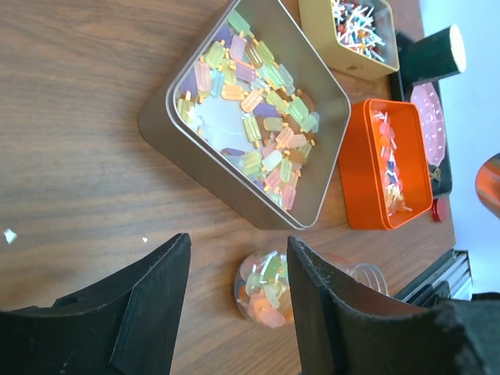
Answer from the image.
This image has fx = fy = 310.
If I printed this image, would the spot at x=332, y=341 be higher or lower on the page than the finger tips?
The spot at x=332, y=341 is lower in the image.
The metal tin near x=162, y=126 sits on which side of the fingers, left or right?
Hmm, left.
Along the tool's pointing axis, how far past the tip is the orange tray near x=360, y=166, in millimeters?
Still 226 mm.
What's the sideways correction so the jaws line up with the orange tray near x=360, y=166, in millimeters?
157 mm to the right, roughly.
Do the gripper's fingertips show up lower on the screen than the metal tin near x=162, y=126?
Yes.
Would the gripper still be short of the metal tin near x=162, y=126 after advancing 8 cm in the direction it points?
Yes
